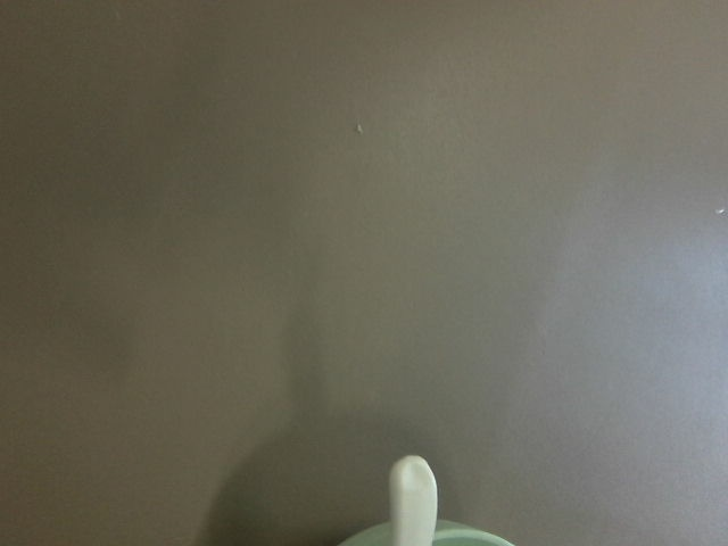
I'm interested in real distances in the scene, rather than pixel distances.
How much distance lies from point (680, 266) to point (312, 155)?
266 millimetres

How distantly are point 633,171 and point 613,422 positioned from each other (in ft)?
0.517

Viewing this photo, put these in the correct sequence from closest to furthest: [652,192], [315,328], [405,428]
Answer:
[315,328]
[405,428]
[652,192]

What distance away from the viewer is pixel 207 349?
8.68 inches

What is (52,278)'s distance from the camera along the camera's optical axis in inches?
7.73

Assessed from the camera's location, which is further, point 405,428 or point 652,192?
point 652,192

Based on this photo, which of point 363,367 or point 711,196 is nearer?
point 363,367

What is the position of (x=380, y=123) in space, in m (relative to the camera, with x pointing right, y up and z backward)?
(0.008, 0.074, -0.256)

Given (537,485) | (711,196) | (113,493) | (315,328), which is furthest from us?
(711,196)

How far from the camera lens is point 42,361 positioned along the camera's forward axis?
0.195 metres

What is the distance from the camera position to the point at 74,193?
19.9cm

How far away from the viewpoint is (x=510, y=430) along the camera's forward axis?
290 millimetres

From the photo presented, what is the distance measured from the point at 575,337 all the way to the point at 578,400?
0.038 meters

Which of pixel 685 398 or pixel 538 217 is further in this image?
pixel 685 398

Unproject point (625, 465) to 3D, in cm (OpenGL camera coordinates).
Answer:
(16.2, -11.8, -32.9)

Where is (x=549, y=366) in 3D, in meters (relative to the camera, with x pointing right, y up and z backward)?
(0.106, -0.052, -0.302)

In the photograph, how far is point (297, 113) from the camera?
23.8 cm

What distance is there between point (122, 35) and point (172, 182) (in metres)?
0.059

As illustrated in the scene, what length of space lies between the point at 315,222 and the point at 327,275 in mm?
25

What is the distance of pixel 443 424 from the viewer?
0.271 metres

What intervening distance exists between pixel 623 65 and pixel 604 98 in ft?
0.096

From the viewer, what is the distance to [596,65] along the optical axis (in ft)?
1.051

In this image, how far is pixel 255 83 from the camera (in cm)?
22.9
